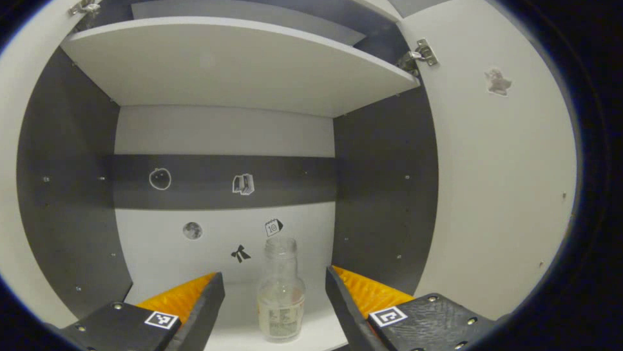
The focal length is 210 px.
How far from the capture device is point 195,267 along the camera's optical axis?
338 millimetres

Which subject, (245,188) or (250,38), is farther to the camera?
(245,188)

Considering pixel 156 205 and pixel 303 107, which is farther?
pixel 303 107

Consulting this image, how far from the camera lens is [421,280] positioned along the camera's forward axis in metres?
0.271

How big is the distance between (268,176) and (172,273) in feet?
1.061

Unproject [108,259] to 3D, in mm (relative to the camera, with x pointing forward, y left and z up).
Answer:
(190, 331, -174)

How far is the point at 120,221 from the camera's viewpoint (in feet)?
0.858

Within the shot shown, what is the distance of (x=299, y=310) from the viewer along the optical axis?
0.718 feet

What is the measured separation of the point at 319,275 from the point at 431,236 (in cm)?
31.4

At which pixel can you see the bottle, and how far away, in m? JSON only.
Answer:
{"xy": [281, 297], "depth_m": 0.213}

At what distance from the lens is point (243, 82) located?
28.3 centimetres

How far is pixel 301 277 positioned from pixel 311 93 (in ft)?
1.545

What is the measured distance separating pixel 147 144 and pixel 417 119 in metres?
0.496

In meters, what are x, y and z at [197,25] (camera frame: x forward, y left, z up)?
(0.127, 0.102, 0.171)

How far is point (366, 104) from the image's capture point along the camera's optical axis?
16.13 inches

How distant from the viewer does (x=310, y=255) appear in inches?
18.58

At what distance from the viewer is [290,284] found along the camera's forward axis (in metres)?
0.223
